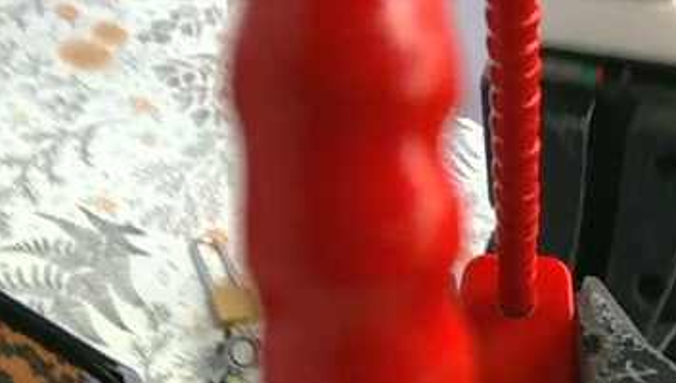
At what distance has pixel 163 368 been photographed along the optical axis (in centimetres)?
56.8

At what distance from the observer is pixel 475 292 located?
0.374 feet

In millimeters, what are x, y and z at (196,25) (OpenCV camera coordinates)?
(-128, -158, 831)

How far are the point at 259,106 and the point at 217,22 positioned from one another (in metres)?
0.822

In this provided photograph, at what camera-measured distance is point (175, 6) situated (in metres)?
0.838

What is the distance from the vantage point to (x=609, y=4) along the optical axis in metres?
0.175

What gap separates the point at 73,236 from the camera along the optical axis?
0.617 metres

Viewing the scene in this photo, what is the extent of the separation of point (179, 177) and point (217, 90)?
0.386 ft

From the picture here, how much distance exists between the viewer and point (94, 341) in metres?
0.565

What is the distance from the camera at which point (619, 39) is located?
184 mm

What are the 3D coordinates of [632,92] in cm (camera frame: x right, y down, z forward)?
(7.0, -2.4, 18.8)

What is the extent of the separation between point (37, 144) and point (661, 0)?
56.8cm

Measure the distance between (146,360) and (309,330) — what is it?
1.782ft

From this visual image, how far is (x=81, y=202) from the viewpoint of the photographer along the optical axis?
0.640m

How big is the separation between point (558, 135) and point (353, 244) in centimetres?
15.3

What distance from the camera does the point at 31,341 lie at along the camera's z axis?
0.512 m

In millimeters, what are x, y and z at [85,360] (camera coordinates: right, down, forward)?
(-140, 97, 515)
